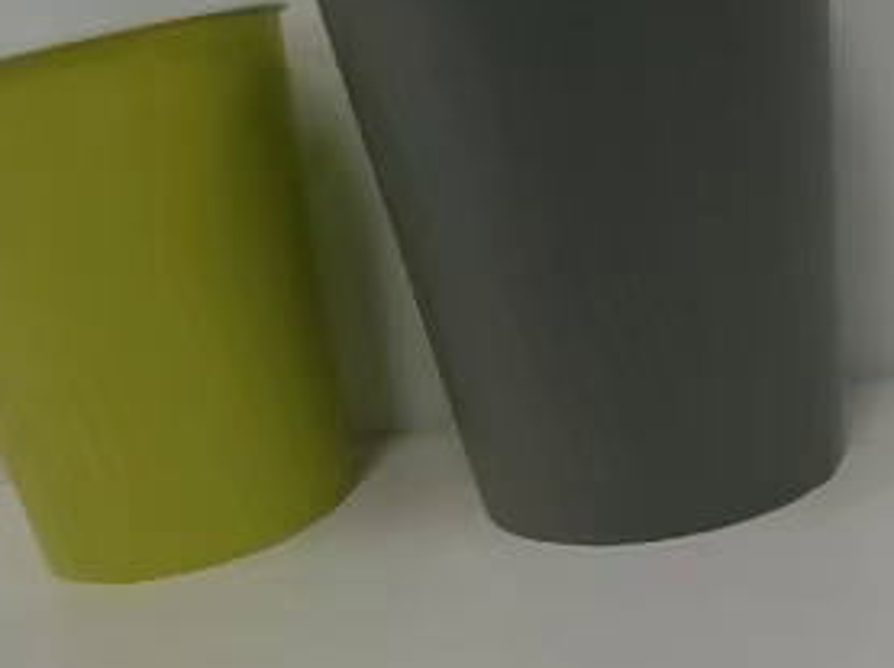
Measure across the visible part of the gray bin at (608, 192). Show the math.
Actual size ≈ 16.2 cm
Edge pixels: (411, 272), (831, 167)
Apparent size = √((831 - 411)² + (272 - 167)²) = 433 px
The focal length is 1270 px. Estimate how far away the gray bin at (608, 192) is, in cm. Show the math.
Distance = focal length × actual size / apparent size = 1270 × 16.2 / 433 = 47.5 cm
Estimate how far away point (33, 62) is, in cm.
48.3
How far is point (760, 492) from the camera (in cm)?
48.9
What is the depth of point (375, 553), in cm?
54.4
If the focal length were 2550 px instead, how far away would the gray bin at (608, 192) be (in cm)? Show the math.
Distance = focal length × actual size / apparent size = 2550 × 16.2 / 433 = 95.4 cm
